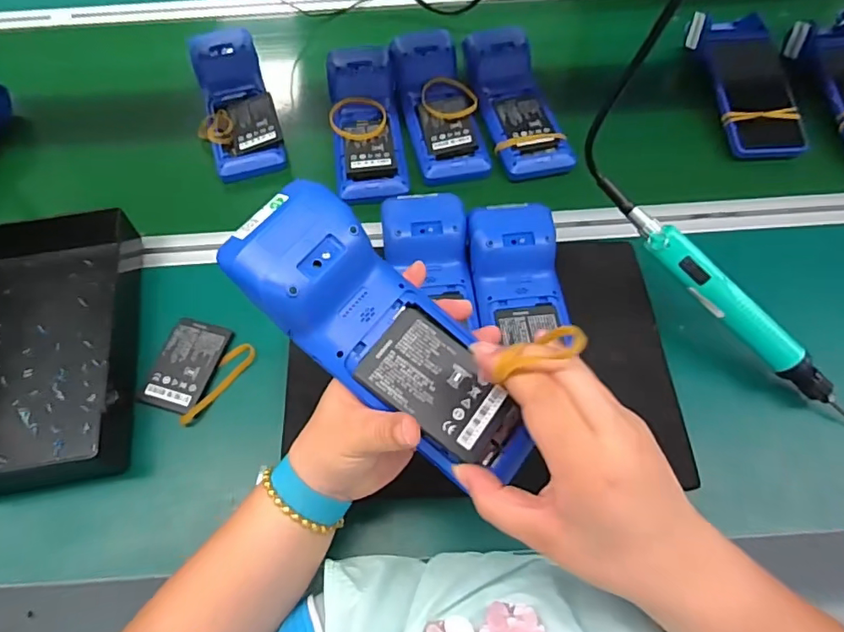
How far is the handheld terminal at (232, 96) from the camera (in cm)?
63.9
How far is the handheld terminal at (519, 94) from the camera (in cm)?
63.2
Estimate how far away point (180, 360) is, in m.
0.49
